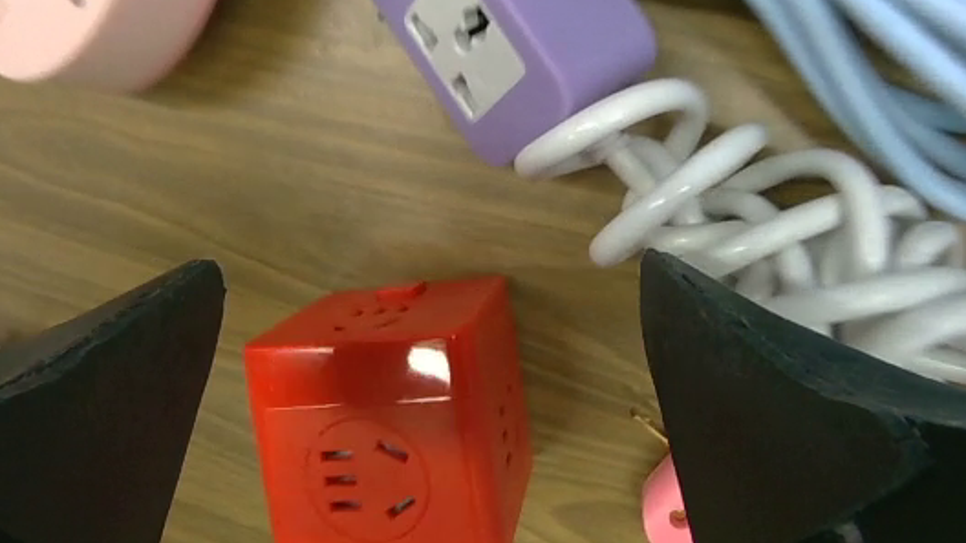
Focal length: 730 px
A gripper sweeps horizontally across the image from the right edge to the left edge. Which does it pass first, the red cube adapter or the purple power strip?
the purple power strip

If the arms must not cross, with one working from the image's left and the other from its right, which object goes to the right arm, the red cube adapter or the purple power strip?
the purple power strip

